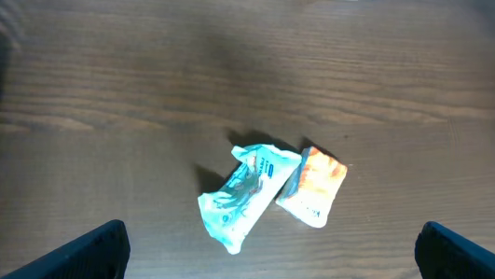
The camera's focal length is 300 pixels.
how far ahead along the gripper direction is the snack packet seen at [232, 206]
A: 16.3 cm B: 8.5 cm C: 4.4 cm
Answer:
A
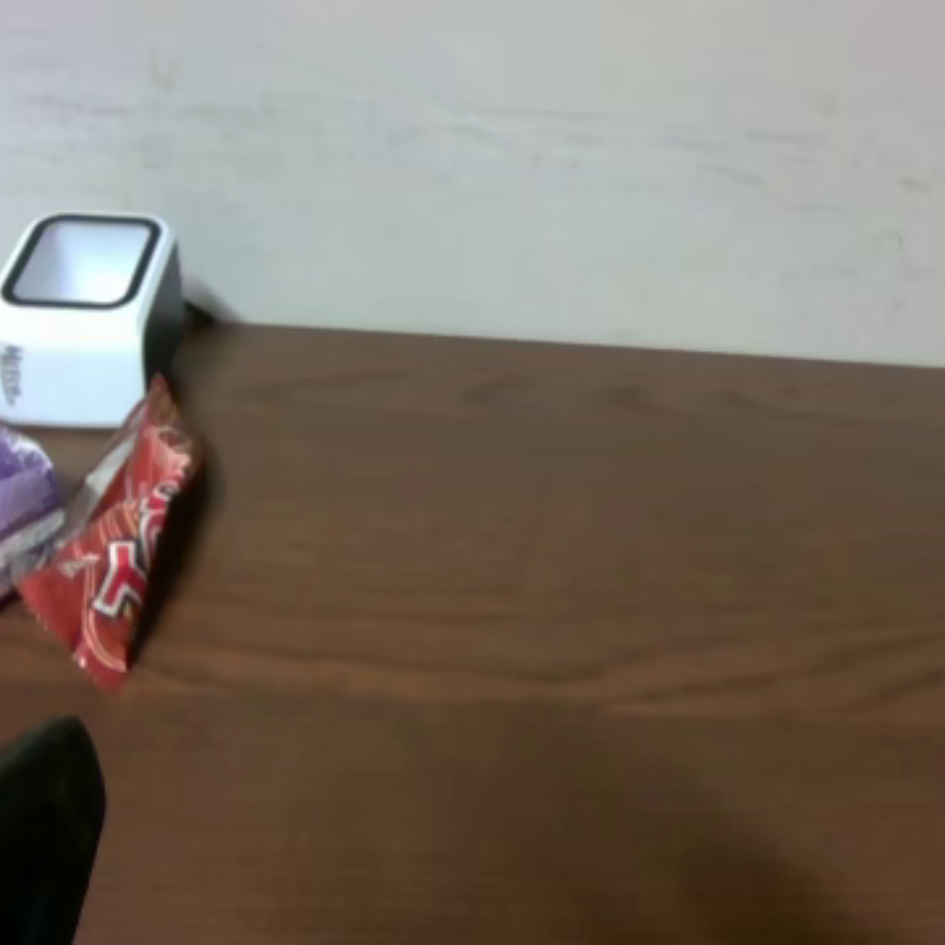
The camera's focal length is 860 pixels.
how far ahead along the gripper direction is the snack packet seen at [82, 591]
A: 9.5 cm B: 19.6 cm
Answer:
B
